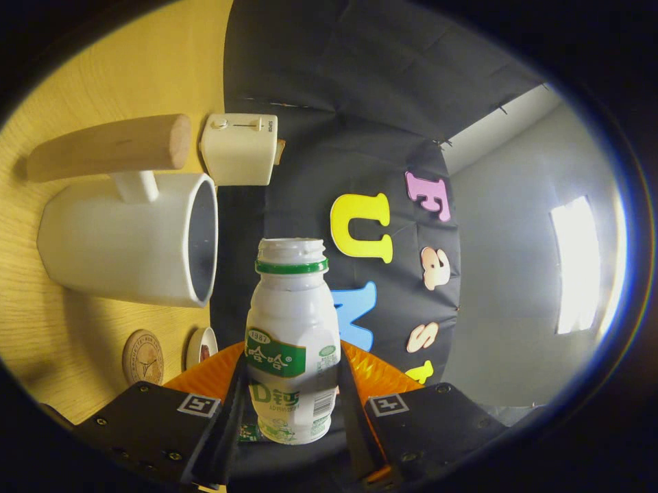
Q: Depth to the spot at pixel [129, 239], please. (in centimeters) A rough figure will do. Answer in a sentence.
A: Relative to the camera, the spot at pixel [129, 239] sits at a depth of 8 centimeters.
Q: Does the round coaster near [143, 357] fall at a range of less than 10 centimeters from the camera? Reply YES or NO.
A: NO.
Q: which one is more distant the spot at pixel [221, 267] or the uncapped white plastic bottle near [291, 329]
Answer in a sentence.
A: When the spot at pixel [221, 267] and the uncapped white plastic bottle near [291, 329] are compared by camera distance, the farther is the spot at pixel [221, 267].
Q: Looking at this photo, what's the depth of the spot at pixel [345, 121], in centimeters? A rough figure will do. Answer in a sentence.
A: Along the camera's viewing axis, the spot at pixel [345, 121] is 124 centimeters out.
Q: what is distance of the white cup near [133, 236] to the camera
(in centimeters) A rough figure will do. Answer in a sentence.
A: The camera is separated from the white cup near [133, 236] by 8 centimeters.
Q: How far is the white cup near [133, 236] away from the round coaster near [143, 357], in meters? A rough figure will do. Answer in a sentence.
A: The estimated distance from the round coaster near [143, 357] to the white cup near [133, 236] is 0.21 meters.
